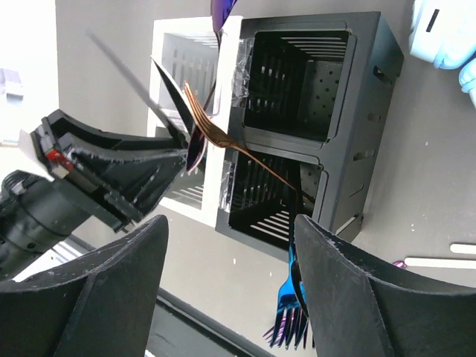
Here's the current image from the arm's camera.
Looking at this frame, how far are the fingertips from the copper fork?
A. 16.3 cm B. 4.3 cm C. 10.5 cm D. 6.7 cm
Answer: C.
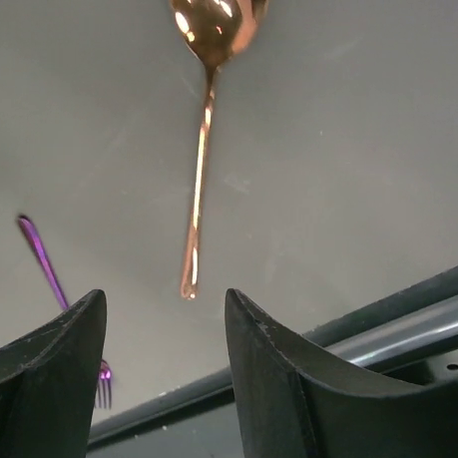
Looking at this frame, how far are the fingertips from the purple fork?
A. 55.5 cm B. 29.1 cm
Answer: B.
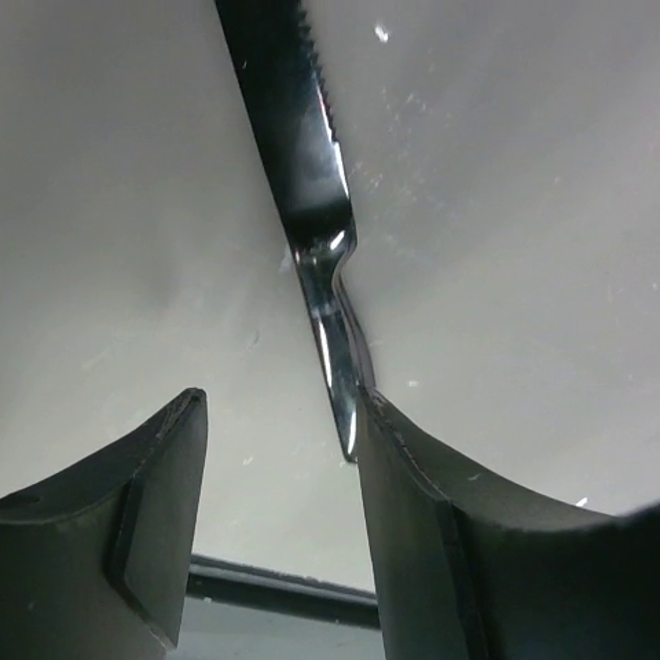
Looking at this frame, how far are the fingertips from the dark serrated knife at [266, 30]?
A. 34.0 cm B. 17.6 cm C. 9.1 cm D. 65.5 cm
Answer: C.
